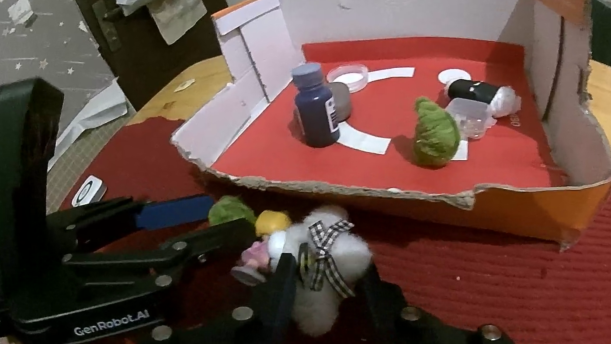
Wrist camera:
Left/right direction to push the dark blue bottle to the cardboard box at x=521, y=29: right.
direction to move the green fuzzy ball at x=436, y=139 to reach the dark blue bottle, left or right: left
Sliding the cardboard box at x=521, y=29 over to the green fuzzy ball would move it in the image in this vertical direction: down.
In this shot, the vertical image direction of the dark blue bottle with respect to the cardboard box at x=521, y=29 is down.
